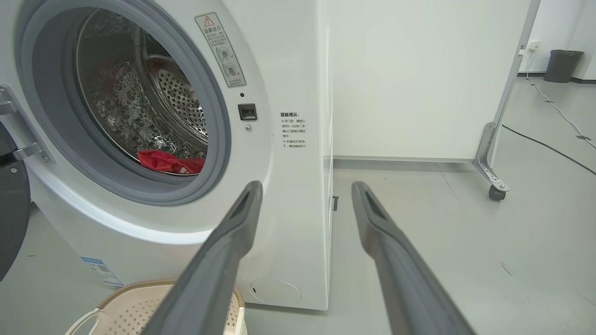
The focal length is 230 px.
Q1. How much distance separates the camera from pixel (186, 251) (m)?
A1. Roughly 0.438 m

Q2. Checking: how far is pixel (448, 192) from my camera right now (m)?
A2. Roughly 0.850 m

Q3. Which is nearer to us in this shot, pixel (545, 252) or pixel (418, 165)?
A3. Pixel (545, 252)

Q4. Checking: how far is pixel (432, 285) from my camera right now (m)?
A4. Roughly 0.064 m

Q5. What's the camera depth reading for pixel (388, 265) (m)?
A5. Roughly 0.075 m

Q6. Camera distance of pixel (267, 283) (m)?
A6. Roughly 0.470 m

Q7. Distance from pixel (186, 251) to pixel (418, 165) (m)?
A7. Roughly 0.976 m

